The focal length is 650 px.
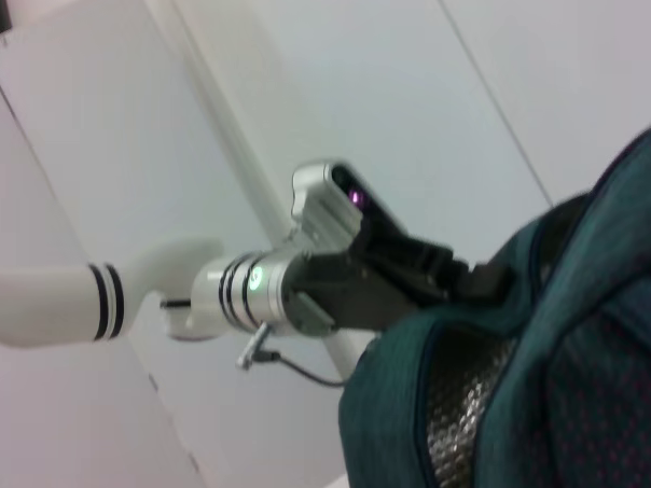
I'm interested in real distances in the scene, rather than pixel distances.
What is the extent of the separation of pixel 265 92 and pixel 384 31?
395 mm

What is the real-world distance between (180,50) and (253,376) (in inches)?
27.79

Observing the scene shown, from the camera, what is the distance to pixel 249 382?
52.92 inches

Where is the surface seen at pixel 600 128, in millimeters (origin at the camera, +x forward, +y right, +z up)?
(597, 250, 105)

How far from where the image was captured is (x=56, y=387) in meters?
1.305

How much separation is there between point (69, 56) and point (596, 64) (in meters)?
1.159

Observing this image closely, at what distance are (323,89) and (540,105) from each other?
40.7cm

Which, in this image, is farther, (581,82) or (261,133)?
(261,133)

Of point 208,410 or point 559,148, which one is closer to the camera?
point 559,148

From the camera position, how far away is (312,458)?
4.400 feet

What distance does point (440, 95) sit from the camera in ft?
2.495

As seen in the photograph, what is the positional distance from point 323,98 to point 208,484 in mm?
808

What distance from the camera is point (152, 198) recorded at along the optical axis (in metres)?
1.372

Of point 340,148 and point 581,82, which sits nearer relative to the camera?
point 581,82

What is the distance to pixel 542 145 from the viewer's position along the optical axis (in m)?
0.662

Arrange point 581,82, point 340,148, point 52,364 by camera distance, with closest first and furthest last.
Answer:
point 581,82 → point 340,148 → point 52,364

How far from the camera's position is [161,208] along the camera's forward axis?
54.00 inches

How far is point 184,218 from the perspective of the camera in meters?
1.373

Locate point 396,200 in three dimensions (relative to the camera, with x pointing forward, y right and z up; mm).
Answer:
(932, 101, 62)

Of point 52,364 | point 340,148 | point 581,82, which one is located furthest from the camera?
point 52,364

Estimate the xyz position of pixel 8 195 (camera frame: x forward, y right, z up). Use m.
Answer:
(1.340, -0.643, 0.098)

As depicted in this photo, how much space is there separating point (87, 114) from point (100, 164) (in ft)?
0.362

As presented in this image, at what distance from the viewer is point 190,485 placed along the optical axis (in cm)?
131.0
